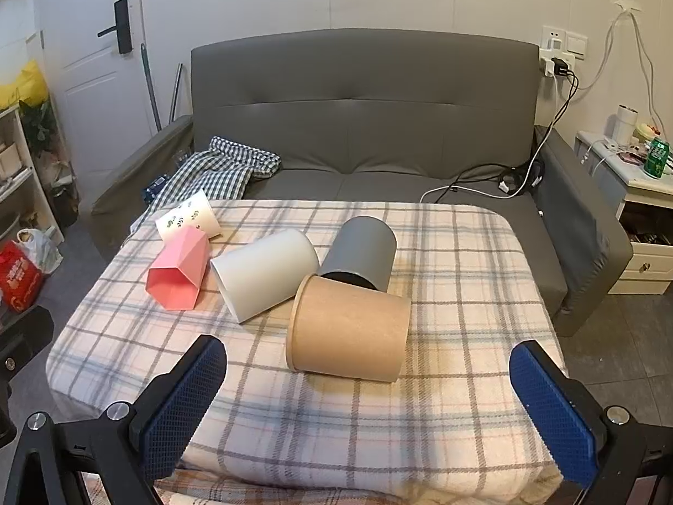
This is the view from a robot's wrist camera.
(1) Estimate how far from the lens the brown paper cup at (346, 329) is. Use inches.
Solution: 9.7 in
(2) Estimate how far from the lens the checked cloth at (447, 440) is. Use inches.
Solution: 9.3 in
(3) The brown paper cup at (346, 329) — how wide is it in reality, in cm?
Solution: 8.8 cm
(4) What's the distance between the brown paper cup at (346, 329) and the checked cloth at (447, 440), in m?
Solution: 0.124 m
